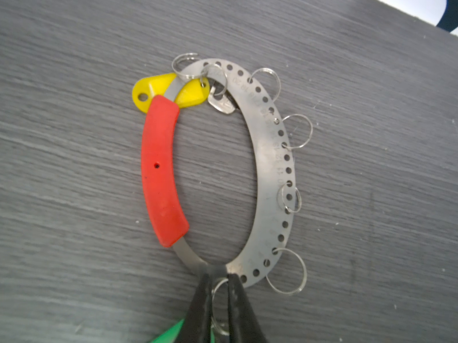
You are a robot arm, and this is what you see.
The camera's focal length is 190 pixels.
[request] To reach the yellow tag at x=149, y=89 starting at the silvery key at x=222, y=103, which would be the wrong way to move in the image, left or right?
[reply] right
[request] Using screen coordinates where y increases downward, is the dy needed to move a cursor from the yellow tag at x=149, y=89 to the red sleeve at x=159, y=169 positive or negative?
[reply] positive
[request] In a horizontally flipped copy of this image, which side of the yellow tag at x=149, y=89 would the silvery key at x=222, y=103 be on, left or right?
[reply] left
[request] If the photo is revealed on screen with a downward wipe, which of the red sleeve at x=159, y=169 or the silvery key at x=222, y=103 shows up first?
[reply] the silvery key
